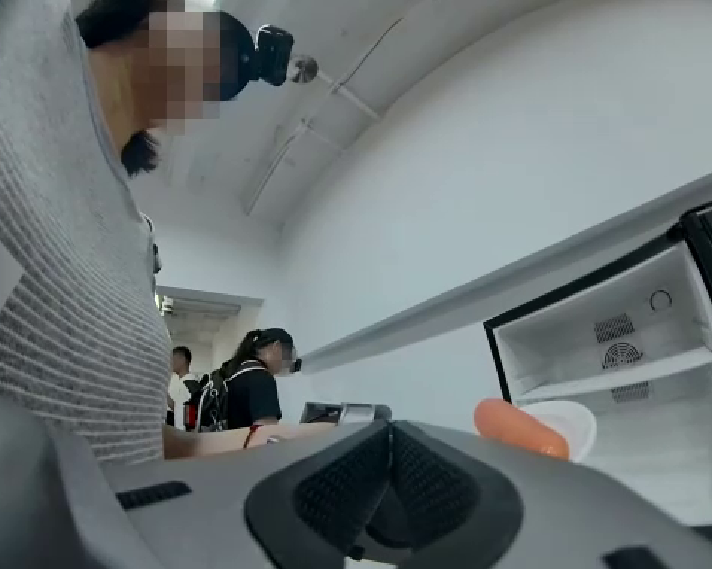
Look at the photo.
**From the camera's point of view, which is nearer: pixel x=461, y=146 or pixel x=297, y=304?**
Pixel x=461, y=146.

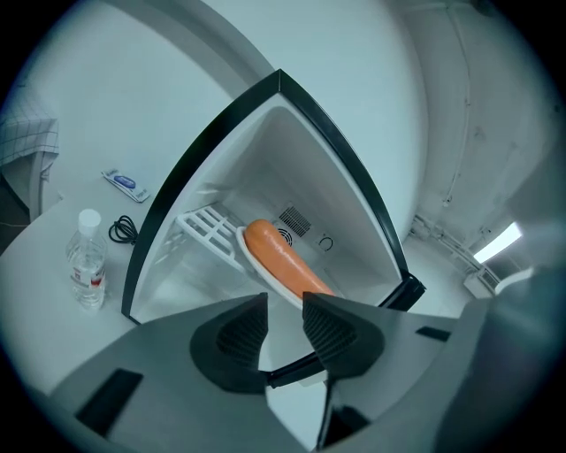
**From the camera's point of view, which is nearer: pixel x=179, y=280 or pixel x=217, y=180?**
Pixel x=217, y=180.

